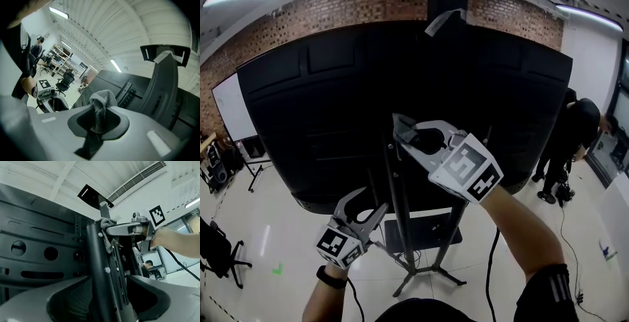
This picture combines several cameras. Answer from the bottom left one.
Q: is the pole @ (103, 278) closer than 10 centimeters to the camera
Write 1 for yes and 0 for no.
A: 0
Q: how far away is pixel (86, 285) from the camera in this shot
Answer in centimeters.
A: 8.3 centimeters
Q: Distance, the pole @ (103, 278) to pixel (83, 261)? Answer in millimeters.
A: 70 millimeters
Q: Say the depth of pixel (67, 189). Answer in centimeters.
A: 130.7 centimeters
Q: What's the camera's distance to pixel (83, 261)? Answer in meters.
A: 0.197 meters
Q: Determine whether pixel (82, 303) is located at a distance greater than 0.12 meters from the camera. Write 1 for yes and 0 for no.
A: 0
